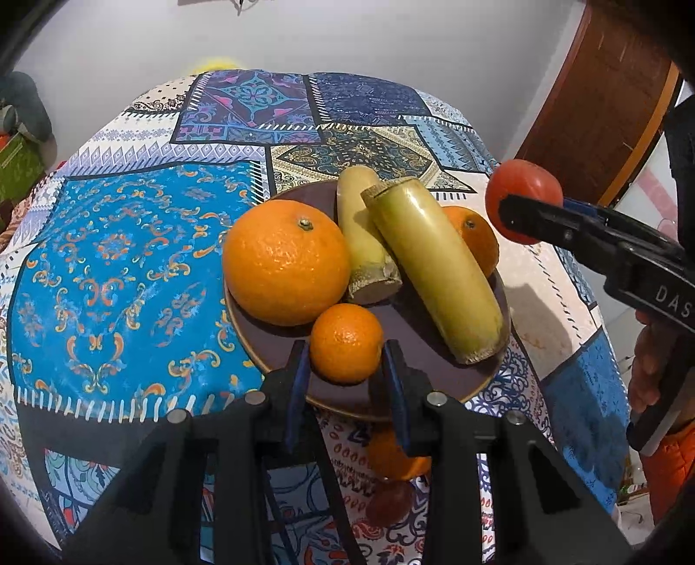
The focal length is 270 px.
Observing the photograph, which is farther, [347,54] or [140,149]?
[347,54]

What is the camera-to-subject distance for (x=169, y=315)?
127 mm

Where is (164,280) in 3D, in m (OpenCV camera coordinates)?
(-0.116, 0.000, 0.139)

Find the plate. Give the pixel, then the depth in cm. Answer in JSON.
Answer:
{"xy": [269, 343], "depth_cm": 12.8}

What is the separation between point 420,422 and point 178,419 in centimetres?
7.3

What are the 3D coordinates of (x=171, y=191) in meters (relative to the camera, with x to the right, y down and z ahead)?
(-0.168, -0.084, 0.202)

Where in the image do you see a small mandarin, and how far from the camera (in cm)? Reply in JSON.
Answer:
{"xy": [346, 343], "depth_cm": 10.8}

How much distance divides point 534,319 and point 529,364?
1.98 inches

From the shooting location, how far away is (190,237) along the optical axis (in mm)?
163

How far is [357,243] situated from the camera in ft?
0.51

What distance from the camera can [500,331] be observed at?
0.13m

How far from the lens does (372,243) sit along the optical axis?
15.3cm

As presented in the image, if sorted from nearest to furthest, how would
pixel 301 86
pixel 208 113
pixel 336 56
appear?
pixel 208 113
pixel 301 86
pixel 336 56

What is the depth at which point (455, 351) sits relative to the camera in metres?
0.14

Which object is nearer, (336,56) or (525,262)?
(525,262)

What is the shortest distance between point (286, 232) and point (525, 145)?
7.389 ft

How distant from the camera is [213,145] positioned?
25.8 cm

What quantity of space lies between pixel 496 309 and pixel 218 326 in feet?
0.49

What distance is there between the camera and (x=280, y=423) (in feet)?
0.23
